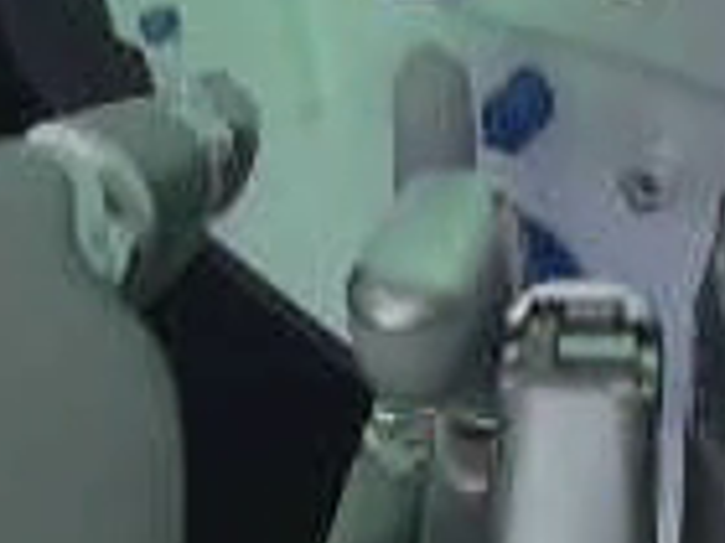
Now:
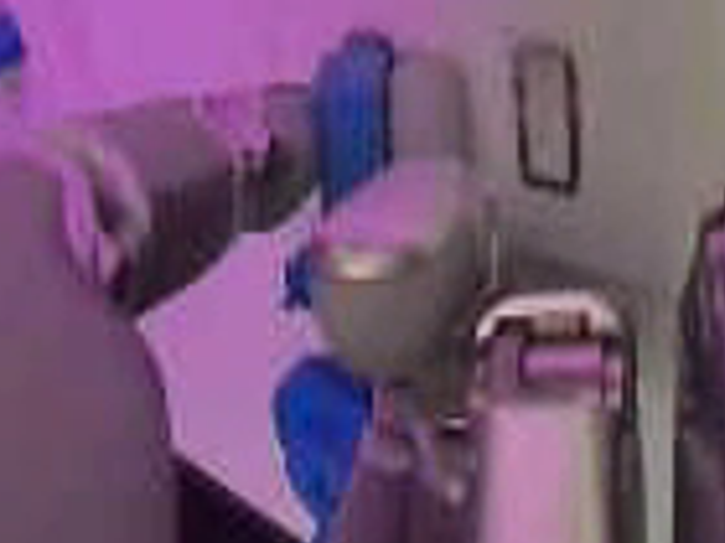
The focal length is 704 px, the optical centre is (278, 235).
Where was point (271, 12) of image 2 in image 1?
out of view
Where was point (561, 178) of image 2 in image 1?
out of view
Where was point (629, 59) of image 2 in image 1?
out of view
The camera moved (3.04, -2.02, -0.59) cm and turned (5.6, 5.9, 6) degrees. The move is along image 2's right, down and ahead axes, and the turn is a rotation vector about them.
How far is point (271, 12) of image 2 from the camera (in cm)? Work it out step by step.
Same point in image 1: out of view, so can't triangulate
Estimated depth ≈ 15.0 cm
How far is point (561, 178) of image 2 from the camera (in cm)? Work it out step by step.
Same point in image 1: out of view, so can't triangulate
Estimated depth ≈ 12.1 cm
